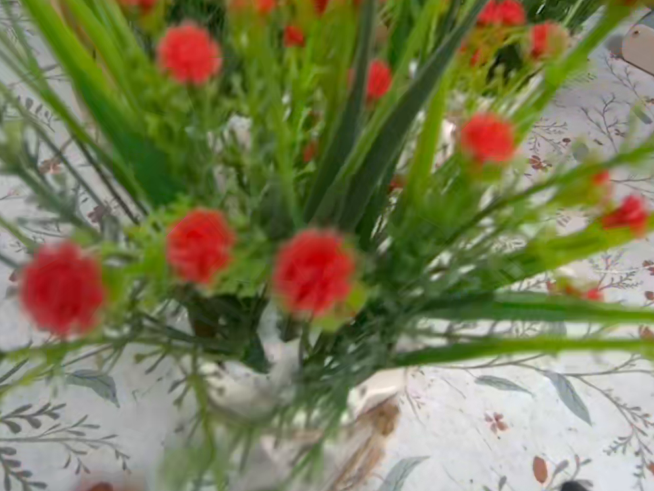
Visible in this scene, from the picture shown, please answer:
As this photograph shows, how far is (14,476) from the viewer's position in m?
0.173

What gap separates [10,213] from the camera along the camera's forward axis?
0.807ft

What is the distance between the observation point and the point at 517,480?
0.655 ft

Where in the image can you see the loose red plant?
(282,164)

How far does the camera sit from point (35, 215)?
0.248 metres

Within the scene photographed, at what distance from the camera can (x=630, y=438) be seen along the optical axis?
220 millimetres

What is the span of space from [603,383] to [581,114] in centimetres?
26.1

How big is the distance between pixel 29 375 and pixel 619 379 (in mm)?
293

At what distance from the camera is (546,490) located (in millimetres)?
199

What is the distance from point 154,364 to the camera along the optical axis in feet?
0.674

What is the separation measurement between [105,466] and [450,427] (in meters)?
0.151

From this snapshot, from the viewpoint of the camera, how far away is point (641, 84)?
0.459m

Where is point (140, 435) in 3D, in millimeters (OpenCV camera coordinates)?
(-79, 75, 188)

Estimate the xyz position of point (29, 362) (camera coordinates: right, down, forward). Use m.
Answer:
(-0.133, 0.049, 0.199)

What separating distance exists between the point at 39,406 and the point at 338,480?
130 mm
